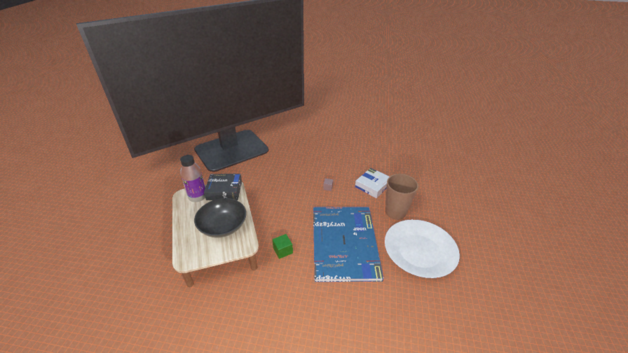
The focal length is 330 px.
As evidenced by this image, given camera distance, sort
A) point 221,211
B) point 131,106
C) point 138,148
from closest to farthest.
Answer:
point 221,211, point 131,106, point 138,148

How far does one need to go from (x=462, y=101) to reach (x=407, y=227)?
2.804ft

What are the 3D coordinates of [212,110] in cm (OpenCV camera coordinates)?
(-31.6, -20.5, 103.7)

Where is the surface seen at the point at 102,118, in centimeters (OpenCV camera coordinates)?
(-83.5, -22.9, 132.3)

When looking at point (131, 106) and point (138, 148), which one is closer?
point (131, 106)

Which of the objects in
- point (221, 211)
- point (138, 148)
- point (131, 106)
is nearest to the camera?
point (221, 211)

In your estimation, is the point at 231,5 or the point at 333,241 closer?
the point at 333,241

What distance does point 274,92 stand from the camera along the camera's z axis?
1.131m

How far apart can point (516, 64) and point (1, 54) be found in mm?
2814

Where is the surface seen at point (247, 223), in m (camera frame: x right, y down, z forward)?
(-0.156, 0.112, 0.790)

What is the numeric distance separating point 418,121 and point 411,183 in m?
0.521

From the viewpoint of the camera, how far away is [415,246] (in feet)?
2.777

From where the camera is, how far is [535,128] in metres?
1.302

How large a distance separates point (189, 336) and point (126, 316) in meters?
0.150

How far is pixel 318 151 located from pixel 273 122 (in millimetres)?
263

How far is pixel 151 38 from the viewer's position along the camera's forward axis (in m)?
0.837

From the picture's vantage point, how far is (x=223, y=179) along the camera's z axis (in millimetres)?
868

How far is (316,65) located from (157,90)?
102.8 centimetres

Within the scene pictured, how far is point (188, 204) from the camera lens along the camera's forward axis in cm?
83.6

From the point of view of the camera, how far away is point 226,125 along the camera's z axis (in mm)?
1096

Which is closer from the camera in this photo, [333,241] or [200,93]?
[333,241]

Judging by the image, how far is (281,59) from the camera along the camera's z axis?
1.080 meters

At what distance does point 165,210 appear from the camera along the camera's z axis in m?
0.939
